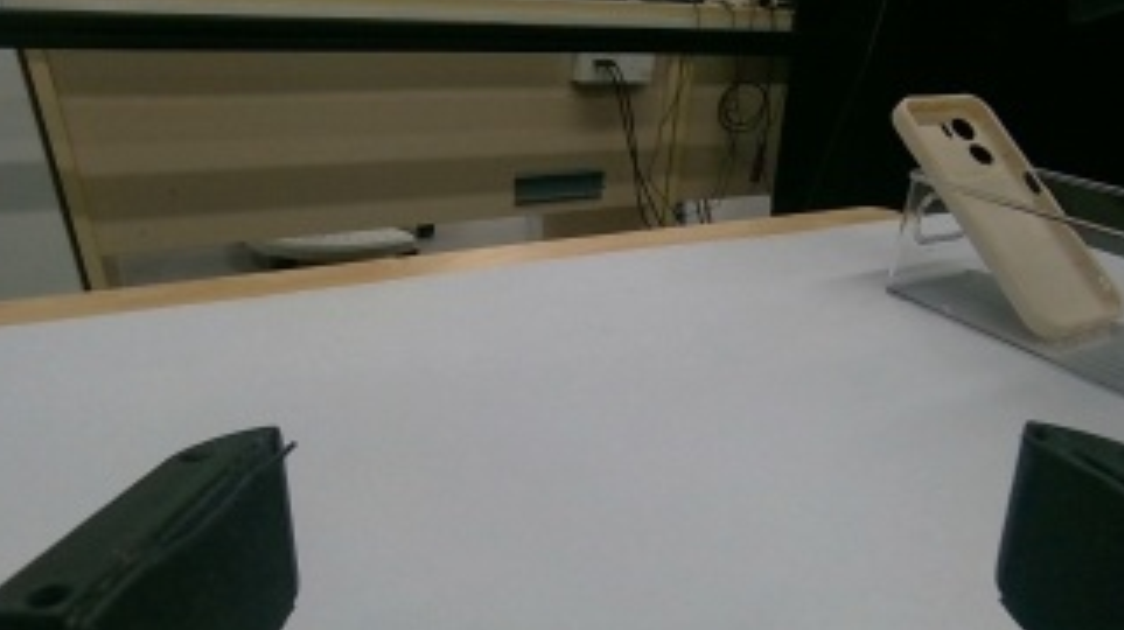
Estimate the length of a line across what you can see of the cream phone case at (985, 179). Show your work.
Physical size ≈ 17.2 cm
Endpoints: (929, 95), (1087, 331)
Size in pixels = sqrt((1087 - 929)^2 + (331 - 95)^2) = 284 px
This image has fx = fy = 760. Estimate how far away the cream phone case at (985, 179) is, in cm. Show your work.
Depth = focal length * physical size / size in pixels = 760 * 17.2 / 284 = 46.0 cm
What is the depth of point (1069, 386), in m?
0.370
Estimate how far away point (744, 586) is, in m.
0.236
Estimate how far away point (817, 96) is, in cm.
142.8
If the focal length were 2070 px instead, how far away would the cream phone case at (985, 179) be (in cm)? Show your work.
Depth = focal length * physical size / size in pixels = 2070 * 17.2 / 284 = 125.4 cm
